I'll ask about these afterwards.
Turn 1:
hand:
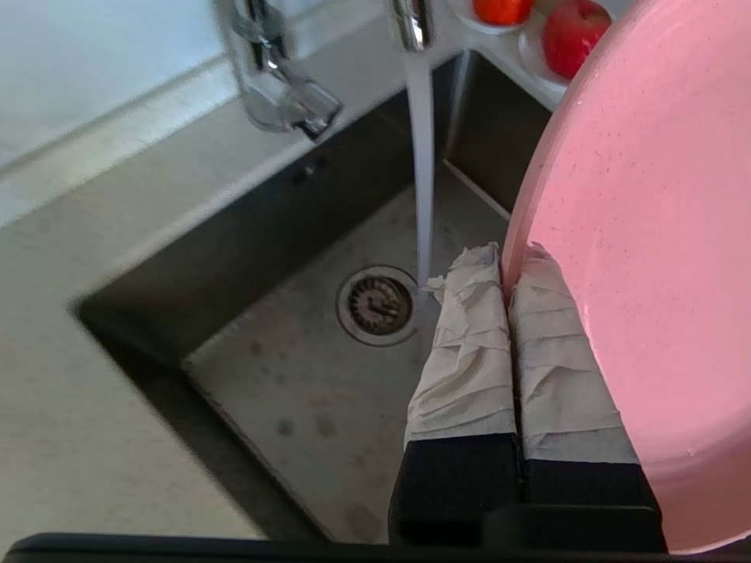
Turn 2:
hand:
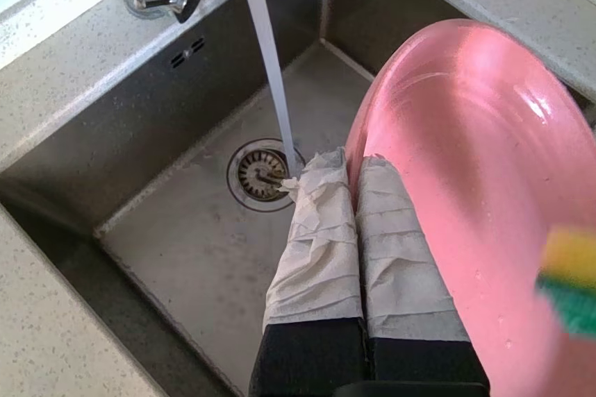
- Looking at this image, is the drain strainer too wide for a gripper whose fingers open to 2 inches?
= yes
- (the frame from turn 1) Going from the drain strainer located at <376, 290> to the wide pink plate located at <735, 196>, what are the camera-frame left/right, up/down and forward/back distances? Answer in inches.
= 7.6 right, 1.5 up, 18.5 back
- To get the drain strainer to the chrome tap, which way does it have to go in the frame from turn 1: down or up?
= up
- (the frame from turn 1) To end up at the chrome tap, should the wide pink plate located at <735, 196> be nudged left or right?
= left
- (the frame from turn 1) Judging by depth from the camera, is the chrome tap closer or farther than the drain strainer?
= closer
